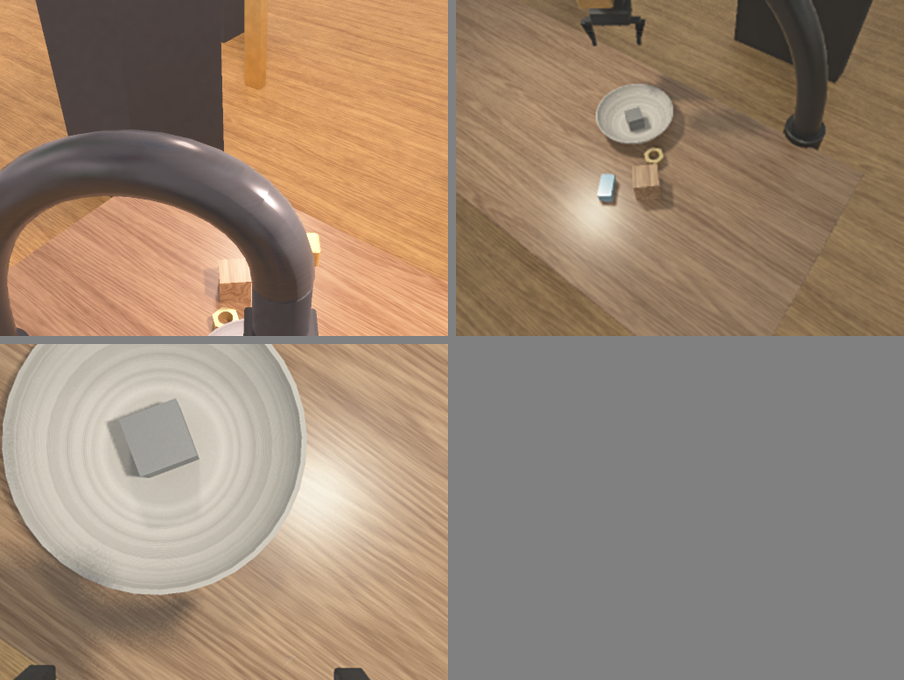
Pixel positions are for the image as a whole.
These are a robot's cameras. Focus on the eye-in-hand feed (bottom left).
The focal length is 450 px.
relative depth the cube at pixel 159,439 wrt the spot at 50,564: -4 cm.
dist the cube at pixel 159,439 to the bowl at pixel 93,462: 6 cm.
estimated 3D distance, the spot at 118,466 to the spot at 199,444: 6 cm.
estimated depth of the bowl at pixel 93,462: 29 cm.
